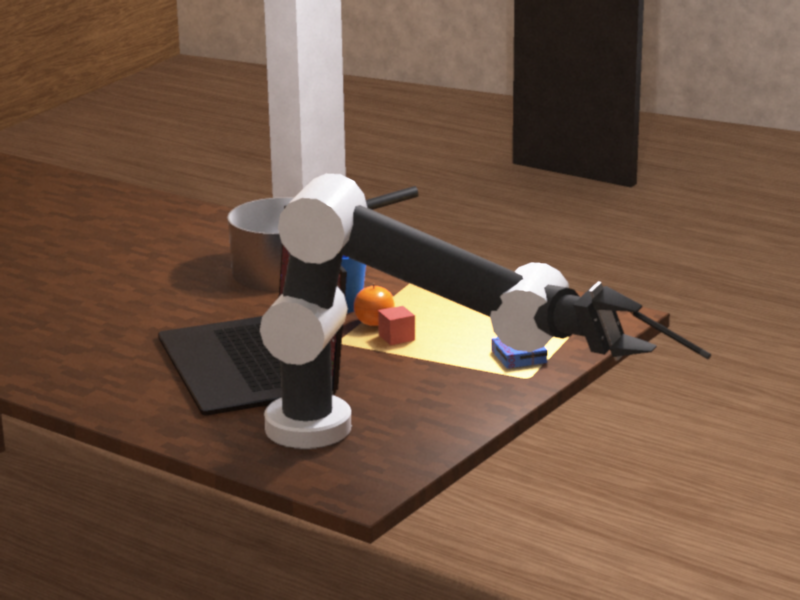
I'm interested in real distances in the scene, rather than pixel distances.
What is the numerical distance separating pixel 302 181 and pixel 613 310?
1.854 metres

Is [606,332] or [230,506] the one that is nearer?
[606,332]

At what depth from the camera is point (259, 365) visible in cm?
294.8

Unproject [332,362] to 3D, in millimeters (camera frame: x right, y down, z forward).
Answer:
(-109, 101, 2860)

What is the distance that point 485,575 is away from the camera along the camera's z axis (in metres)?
3.546

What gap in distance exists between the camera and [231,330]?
10.109 ft

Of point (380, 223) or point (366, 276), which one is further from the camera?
point (366, 276)

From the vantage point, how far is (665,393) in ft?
14.120

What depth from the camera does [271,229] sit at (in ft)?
11.256

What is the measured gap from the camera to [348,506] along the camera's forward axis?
2.529 m

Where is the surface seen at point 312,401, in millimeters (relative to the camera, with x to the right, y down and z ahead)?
(-133, 155, 2692)

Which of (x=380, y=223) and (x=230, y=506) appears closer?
(x=380, y=223)

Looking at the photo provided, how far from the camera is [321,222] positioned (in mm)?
2548

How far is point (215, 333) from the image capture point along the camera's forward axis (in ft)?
10.073

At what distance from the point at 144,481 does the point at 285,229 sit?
1.506 metres

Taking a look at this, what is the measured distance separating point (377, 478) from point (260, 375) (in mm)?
390

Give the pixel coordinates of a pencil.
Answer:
[672,334]
